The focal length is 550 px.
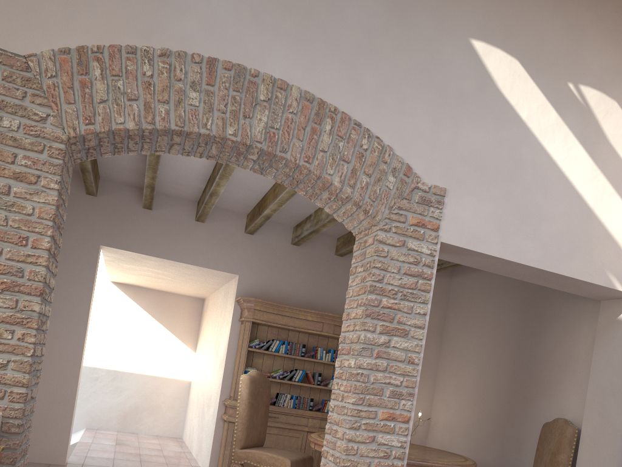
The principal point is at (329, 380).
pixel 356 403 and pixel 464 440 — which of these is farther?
pixel 464 440

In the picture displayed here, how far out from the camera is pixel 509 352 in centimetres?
569

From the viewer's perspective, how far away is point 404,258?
348cm

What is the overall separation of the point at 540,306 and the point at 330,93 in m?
3.09

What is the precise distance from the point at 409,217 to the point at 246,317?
8.93ft

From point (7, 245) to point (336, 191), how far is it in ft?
5.97

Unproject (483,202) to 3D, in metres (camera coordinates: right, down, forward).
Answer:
(1.02, -1.19, 3.67)

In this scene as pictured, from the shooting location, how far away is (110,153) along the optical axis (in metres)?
3.18

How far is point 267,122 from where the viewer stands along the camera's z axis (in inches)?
124

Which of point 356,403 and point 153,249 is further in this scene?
point 153,249

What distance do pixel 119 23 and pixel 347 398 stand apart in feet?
7.84

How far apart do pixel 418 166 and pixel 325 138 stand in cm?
64

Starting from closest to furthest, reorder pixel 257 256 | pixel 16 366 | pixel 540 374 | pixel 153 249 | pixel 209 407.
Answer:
pixel 16 366 < pixel 540 374 < pixel 153 249 < pixel 257 256 < pixel 209 407

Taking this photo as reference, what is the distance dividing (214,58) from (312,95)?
22.7 inches

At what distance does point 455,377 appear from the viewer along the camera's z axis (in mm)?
6558

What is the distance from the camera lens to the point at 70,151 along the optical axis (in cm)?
294

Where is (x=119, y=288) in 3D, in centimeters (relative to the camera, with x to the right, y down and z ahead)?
(-319, -140, 834)

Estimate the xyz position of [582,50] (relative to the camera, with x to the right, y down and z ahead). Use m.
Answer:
(1.79, -2.34, 3.89)

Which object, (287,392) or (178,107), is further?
(287,392)

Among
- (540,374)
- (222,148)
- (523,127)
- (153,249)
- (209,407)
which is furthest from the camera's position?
(209,407)

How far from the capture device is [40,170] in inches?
109

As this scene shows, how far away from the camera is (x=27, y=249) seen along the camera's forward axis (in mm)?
2763

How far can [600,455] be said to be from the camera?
4335 millimetres
